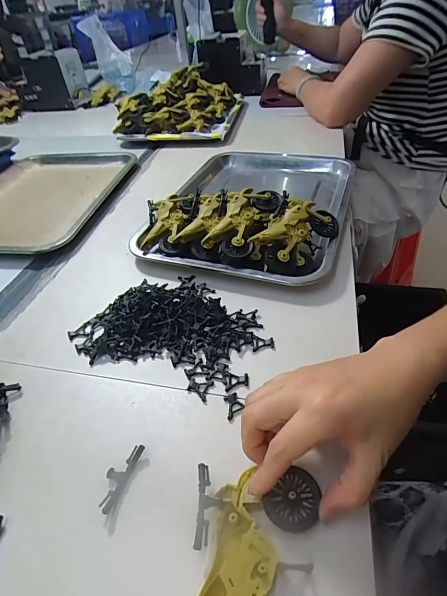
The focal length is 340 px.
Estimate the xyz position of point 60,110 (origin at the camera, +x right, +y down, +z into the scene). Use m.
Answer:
(-0.534, -0.616, 1.127)

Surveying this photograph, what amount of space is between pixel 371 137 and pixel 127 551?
1037 millimetres

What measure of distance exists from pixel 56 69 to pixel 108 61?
0.219m

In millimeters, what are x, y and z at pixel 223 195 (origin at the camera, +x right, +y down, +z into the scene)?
(0, -134, 451)

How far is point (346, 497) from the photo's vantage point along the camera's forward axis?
208 mm

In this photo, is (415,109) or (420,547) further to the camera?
(415,109)

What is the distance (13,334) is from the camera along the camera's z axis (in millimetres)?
378

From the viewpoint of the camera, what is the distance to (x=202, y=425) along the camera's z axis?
0.282 metres

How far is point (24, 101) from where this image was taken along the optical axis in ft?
3.699

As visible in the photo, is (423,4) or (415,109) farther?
(415,109)

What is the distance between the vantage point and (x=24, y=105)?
114.0cm

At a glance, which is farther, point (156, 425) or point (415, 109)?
point (415, 109)

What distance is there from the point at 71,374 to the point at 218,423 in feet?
0.503

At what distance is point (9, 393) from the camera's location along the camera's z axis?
317 millimetres

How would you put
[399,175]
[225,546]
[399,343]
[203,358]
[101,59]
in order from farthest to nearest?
[101,59] > [399,175] > [203,358] > [399,343] > [225,546]

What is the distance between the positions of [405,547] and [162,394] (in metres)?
0.293

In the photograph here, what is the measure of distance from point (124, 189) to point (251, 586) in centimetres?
60.5

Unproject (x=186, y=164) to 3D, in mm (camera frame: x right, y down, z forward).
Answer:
(-80, -286, 733)

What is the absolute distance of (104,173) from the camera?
70.7cm

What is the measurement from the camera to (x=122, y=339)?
34.8cm

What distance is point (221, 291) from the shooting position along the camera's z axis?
398 mm

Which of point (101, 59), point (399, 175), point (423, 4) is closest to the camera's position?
point (423, 4)

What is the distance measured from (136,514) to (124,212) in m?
0.454
